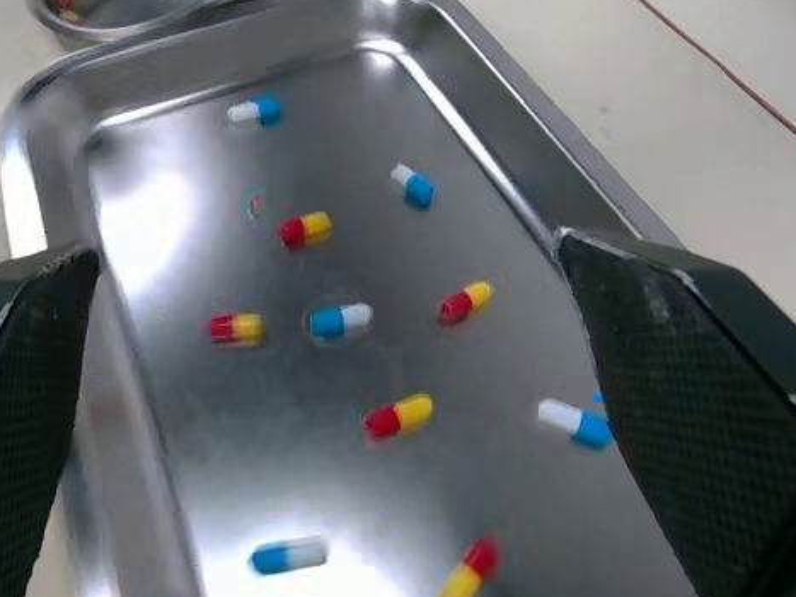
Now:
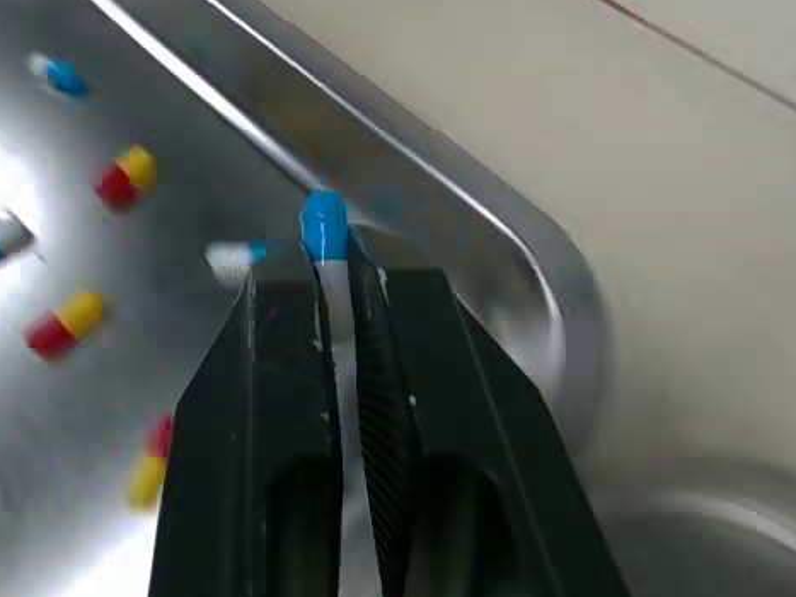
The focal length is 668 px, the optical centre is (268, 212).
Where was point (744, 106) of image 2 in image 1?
out of view
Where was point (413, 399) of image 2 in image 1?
on the gripper
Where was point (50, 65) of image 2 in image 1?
[412, 176]
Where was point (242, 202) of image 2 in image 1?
[566, 358]
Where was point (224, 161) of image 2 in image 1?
[553, 313]
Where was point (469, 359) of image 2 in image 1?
on the gripper
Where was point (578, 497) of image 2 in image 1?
on the gripper
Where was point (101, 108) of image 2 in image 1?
[445, 226]
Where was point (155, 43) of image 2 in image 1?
[502, 182]
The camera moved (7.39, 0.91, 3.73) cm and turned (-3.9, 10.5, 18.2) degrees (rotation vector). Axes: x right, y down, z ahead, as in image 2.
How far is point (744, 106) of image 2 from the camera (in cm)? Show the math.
Same point in image 1: out of view, so can't triangulate
Depth by eye ≈ 19.7 cm
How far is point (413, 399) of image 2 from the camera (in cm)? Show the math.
Same point in image 1: it moves with the camera, so can't triangulate
Depth by eye ≈ 6.3 cm
